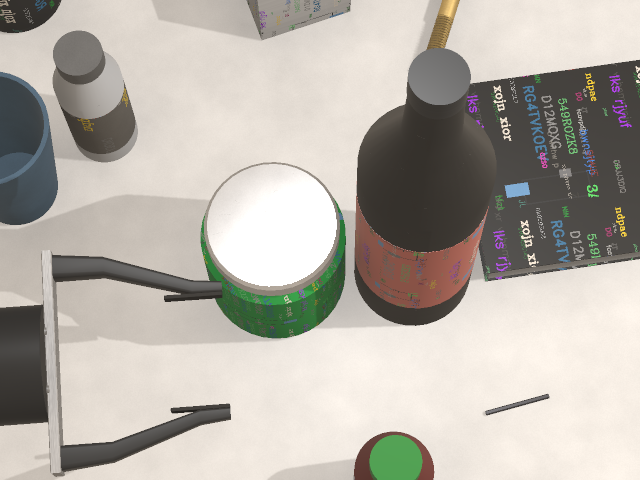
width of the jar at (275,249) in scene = 9 centimetres
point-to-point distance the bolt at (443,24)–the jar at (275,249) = 24 centimetres
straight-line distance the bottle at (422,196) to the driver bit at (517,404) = 23 centimetres
